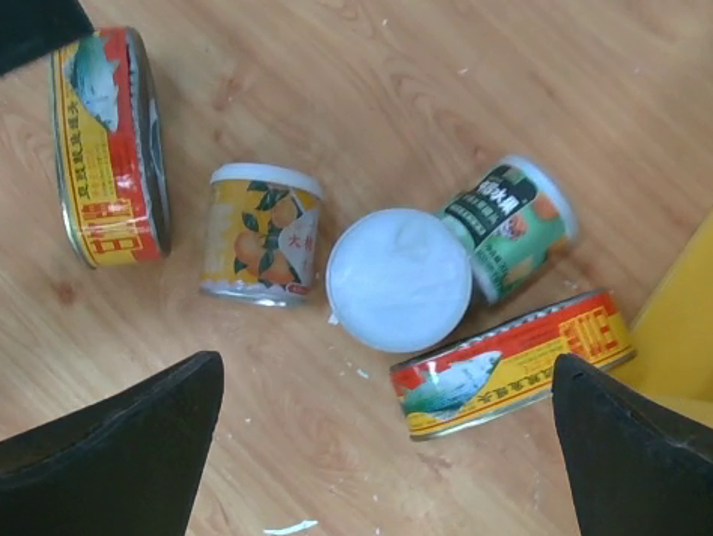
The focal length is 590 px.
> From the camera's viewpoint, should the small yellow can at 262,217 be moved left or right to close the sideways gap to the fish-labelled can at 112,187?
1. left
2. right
1
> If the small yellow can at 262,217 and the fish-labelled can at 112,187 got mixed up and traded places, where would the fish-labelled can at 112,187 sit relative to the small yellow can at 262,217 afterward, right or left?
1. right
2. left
1
